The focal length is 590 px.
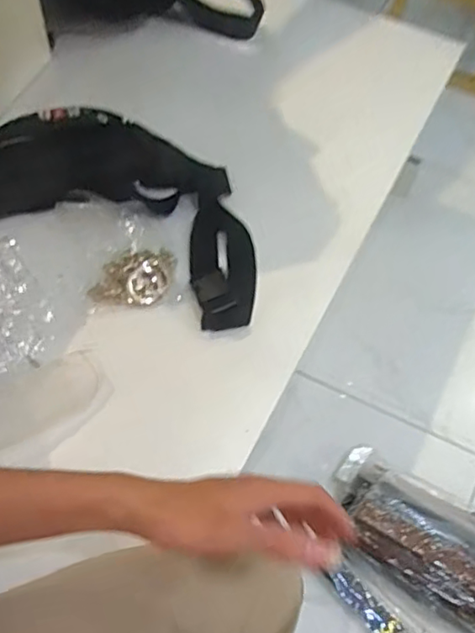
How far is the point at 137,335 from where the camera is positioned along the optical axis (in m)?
0.711

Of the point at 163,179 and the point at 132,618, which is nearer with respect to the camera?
the point at 132,618

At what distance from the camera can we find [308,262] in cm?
79.9

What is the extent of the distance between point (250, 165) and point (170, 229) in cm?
16.8

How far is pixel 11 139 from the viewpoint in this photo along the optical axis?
818 millimetres

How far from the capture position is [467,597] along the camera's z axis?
0.765m

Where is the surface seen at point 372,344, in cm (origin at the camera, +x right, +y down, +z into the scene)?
(23.7, 6.3, 106.5)

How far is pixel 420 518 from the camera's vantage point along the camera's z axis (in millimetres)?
806

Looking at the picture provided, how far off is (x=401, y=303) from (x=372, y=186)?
1.036ft

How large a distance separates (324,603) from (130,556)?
449 mm

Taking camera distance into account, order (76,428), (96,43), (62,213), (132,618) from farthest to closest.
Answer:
(96,43) > (62,213) > (76,428) > (132,618)

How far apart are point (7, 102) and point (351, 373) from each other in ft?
2.198

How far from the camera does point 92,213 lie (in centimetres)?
78.5

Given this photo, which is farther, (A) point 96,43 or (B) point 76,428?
(A) point 96,43

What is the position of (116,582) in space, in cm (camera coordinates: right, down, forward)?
(-9.6, 21.3, 43.4)

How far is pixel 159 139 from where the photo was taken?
86.2 centimetres

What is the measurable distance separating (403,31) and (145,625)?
976mm

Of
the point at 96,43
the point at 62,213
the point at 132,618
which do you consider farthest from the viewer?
the point at 96,43

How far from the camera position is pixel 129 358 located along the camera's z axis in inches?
27.32

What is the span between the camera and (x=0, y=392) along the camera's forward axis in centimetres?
62.6

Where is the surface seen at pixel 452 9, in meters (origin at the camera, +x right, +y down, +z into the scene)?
(0.502, -0.679, 1.612)

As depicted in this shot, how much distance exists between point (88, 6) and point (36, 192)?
386mm
